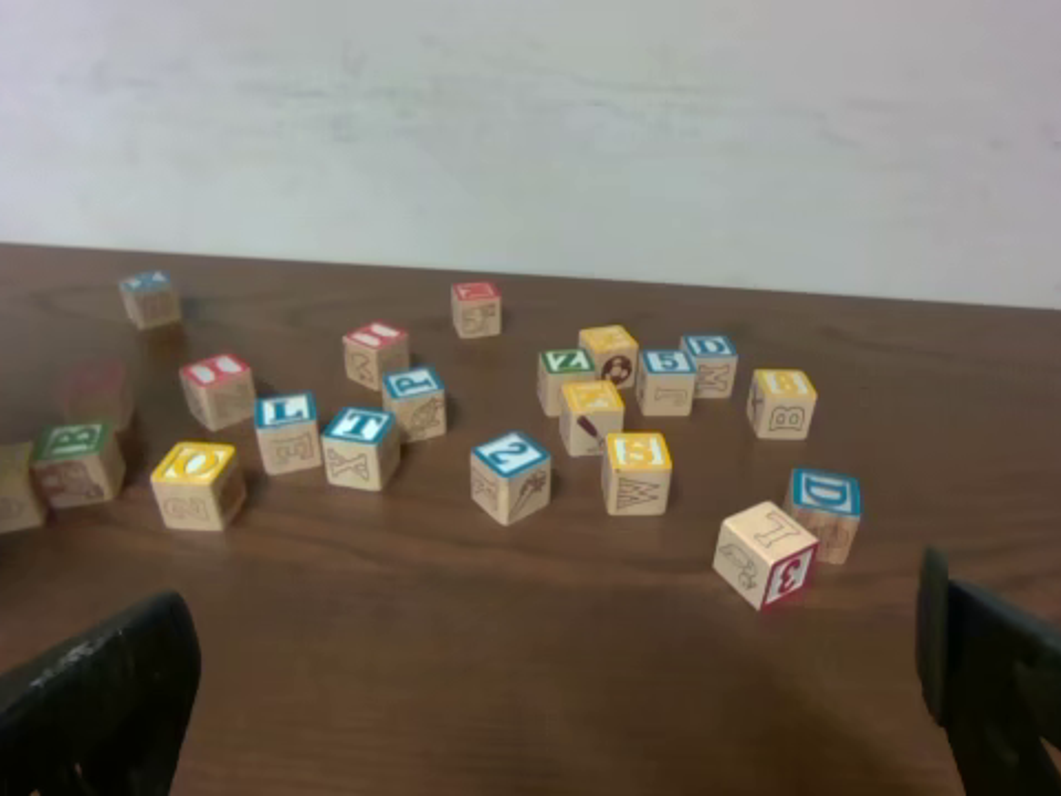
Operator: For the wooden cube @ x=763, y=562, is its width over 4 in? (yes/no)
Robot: No
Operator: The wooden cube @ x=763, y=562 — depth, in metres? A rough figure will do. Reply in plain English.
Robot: Along the camera's viewing axis, the wooden cube @ x=763, y=562 is 0.30 m out.
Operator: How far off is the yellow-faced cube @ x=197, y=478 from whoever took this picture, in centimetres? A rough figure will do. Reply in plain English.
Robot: Measured from the camera, the yellow-faced cube @ x=197, y=478 is 33 cm away.
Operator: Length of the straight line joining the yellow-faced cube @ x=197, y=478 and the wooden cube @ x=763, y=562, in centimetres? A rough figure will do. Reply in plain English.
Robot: The yellow-faced cube @ x=197, y=478 and the wooden cube @ x=763, y=562 sit about 26 cm from each other.
